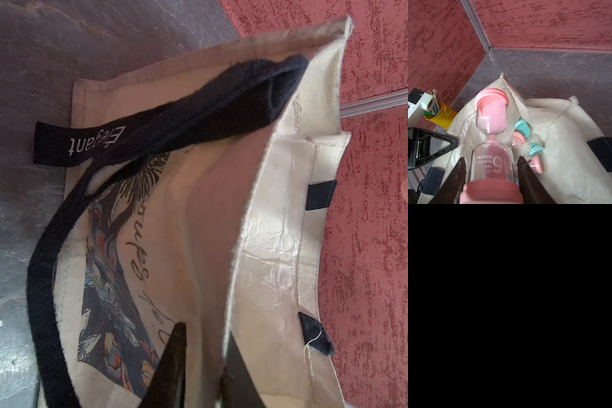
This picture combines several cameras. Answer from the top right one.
Question: Which one is closer up, the spot at pixel 415,163 or the spot at pixel 415,40?
Answer: The spot at pixel 415,163

Question: Which one is closer up, the spot at pixel 573,61 or the spot at pixel 500,73?
Answer: The spot at pixel 573,61

Question: Which one is closer up, the spot at pixel 464,146 or the spot at pixel 409,38?
Answer: The spot at pixel 464,146

Question: Has the spot at pixel 516,149 got more than 0.2 m of space between it and the camera?
Answer: Yes

Question: How far is the spot at pixel 415,40 located from the spot at pixel 415,163 (metres)?
Answer: 0.486 m

